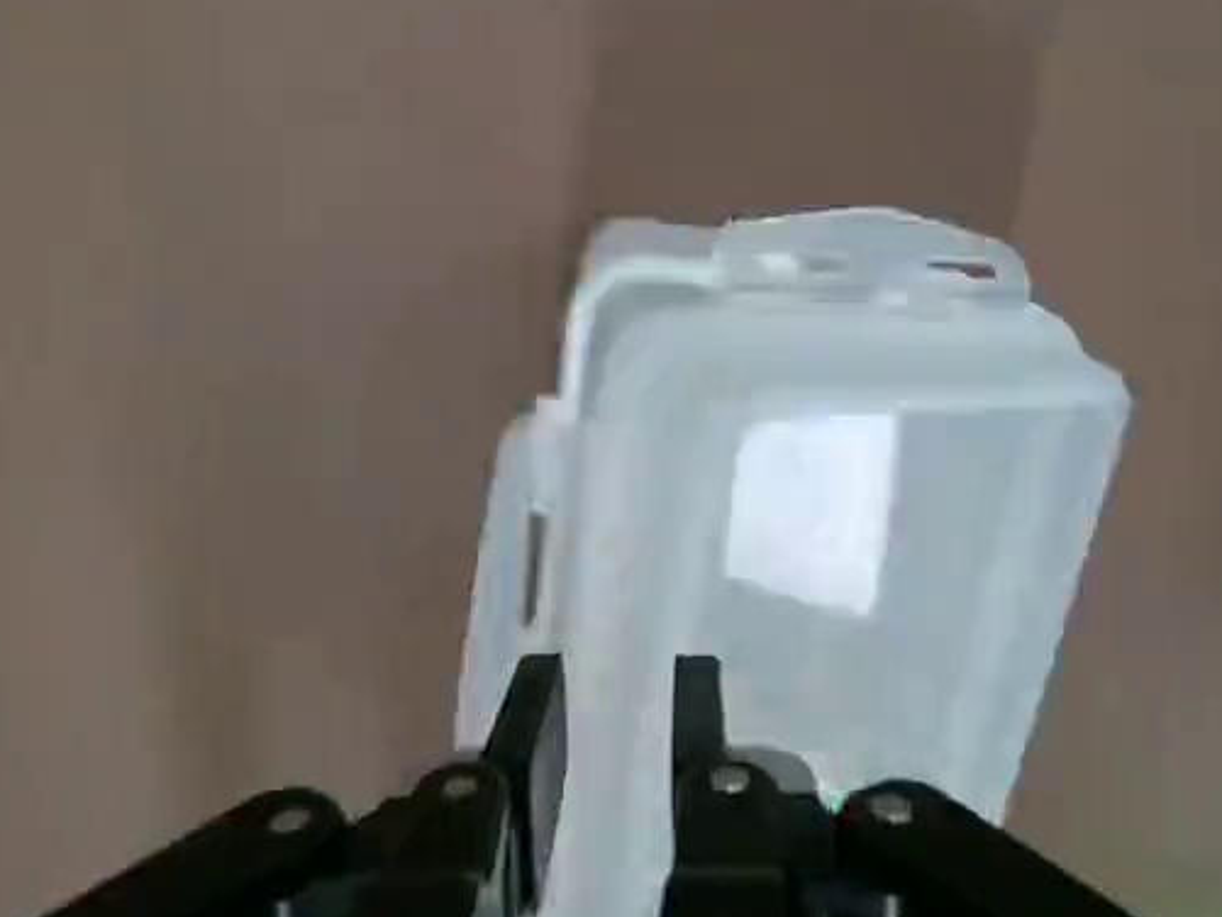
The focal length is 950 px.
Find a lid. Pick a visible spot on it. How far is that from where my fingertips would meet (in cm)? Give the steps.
Where the fingertips would meet: pixel (624, 696), depth ~ 15.6 cm
Lid: pixel (815, 464), depth ~ 37.8 cm
Forward = object depth - fingertip depth = 37.8 - 15.6 = 22.2 cm
Right of the fingertips ~ 6.4 cm
Down from the fingertips ~ -1.5 cm
Total distance = sqrt(forward**2 + right**2 + down**2) = sqrt(22.2**2 + 6.4**2 + (-1.5)**2) = 23.2 cm
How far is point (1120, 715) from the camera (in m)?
0.466
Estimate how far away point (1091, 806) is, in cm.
48.4
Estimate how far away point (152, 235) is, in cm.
33.5
